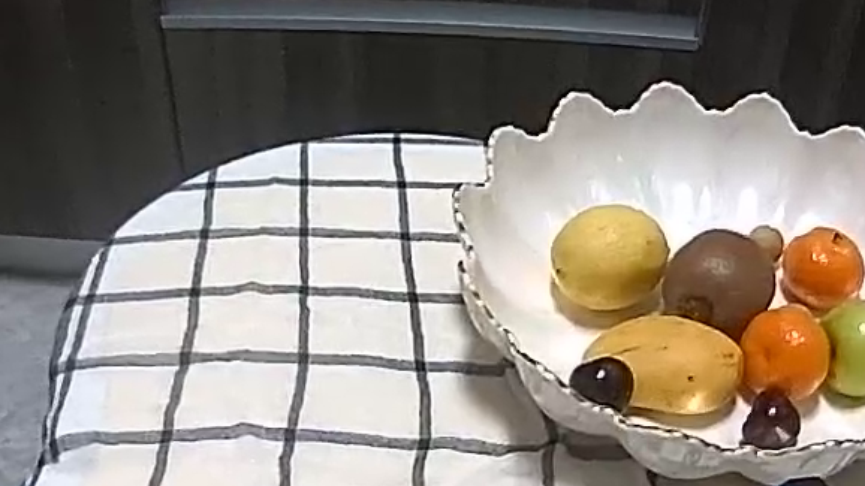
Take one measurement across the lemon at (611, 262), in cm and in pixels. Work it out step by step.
Physical size ≈ 6.1 cm
Endpoints: (550, 270), (668, 255)
Apparent size = √((668 − 550)² + (270 − 255)²) = 119 px
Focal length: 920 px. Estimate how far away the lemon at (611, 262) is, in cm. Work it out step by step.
Depth = focal length × physical size / apparent size = 920 × 6.1 / 119 = 47.2 cm
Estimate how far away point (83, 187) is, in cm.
116.0
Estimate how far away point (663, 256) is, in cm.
45.7
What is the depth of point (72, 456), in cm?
41.2
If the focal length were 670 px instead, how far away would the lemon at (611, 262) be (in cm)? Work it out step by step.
Depth = focal length × physical size / apparent size = 670 × 6.1 / 119 = 34.3 cm
